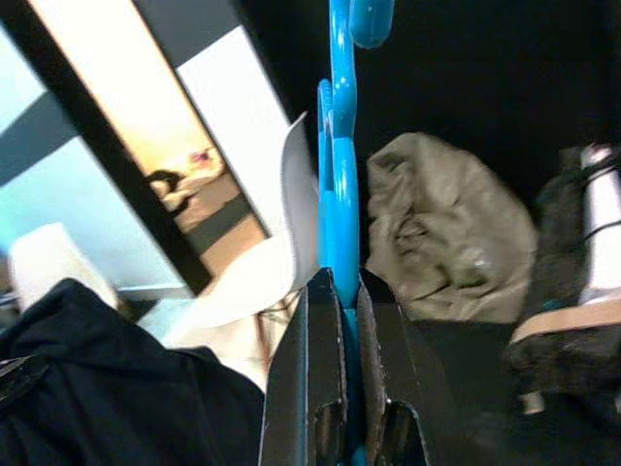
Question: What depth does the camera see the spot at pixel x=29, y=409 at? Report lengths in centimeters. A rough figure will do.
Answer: 25cm

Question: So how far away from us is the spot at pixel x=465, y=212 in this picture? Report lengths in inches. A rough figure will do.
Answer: 37in

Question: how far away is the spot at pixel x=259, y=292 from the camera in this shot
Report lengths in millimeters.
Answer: 1098mm

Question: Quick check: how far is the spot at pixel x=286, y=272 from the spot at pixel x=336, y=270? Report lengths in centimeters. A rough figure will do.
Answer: 104cm

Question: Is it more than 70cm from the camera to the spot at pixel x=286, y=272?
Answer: yes

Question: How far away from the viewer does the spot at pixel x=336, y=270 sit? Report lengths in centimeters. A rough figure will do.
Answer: 9cm

